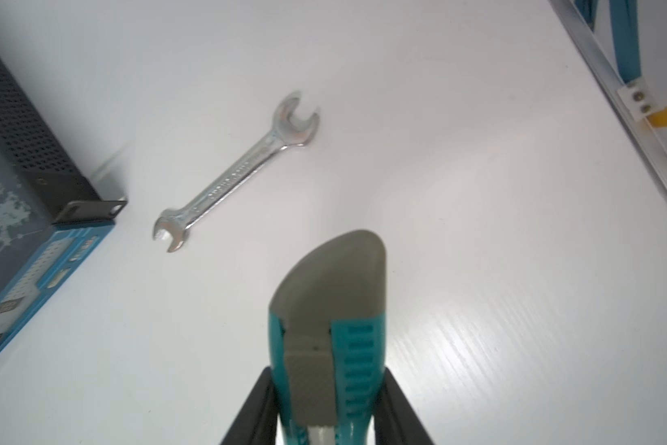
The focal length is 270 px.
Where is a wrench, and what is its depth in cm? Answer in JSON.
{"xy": [292, 131], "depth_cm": 18.8}
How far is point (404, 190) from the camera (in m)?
0.18
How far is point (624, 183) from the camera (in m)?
0.16
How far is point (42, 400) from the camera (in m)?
0.25
